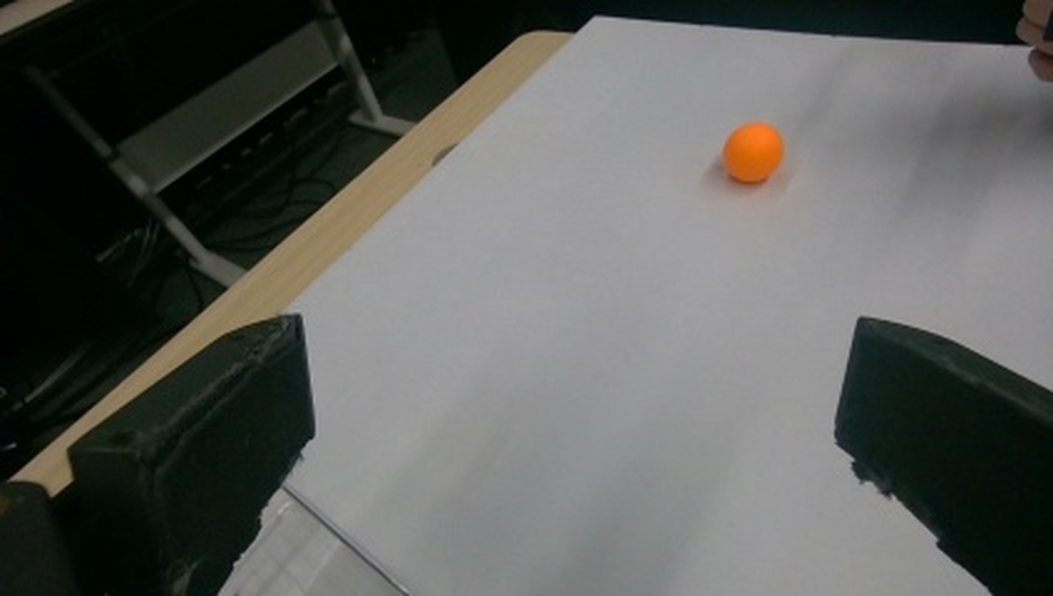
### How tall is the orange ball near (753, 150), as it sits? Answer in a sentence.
Its top is 3.8 centimetres up.

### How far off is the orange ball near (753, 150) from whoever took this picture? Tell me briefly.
36.5 centimetres.

